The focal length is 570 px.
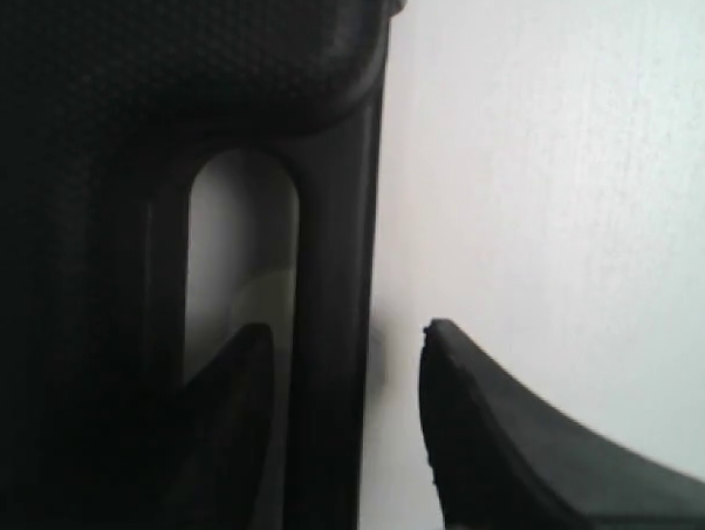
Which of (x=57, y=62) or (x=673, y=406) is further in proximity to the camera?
(x=673, y=406)

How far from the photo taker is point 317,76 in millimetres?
75

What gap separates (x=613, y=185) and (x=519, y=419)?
76 millimetres

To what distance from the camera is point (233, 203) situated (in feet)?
0.43

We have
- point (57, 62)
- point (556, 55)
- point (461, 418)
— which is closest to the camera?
point (57, 62)

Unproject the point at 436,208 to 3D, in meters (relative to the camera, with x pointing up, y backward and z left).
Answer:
(0.013, -0.134, -0.019)

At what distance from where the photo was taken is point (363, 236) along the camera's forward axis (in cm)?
9.4

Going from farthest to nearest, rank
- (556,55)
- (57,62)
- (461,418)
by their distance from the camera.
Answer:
(556,55), (461,418), (57,62)

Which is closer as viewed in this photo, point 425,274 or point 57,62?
point 57,62

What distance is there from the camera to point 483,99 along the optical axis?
130 mm

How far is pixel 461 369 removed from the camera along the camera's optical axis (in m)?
0.10

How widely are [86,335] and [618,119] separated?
11.8 cm

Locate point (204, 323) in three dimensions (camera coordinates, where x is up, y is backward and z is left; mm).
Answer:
(-13, -135, 35)

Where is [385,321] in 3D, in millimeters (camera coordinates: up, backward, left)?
(-13, -137, -8)

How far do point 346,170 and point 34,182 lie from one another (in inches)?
1.72

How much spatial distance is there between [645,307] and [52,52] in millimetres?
131

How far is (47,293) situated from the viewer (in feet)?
0.25

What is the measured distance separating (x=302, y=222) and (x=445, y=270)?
5.1cm

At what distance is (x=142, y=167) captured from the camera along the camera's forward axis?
0.09 m

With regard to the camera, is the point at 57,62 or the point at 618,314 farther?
the point at 618,314

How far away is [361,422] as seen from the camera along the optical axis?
10.1 centimetres

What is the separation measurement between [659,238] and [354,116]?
0.09 meters

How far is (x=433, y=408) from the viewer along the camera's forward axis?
0.11m
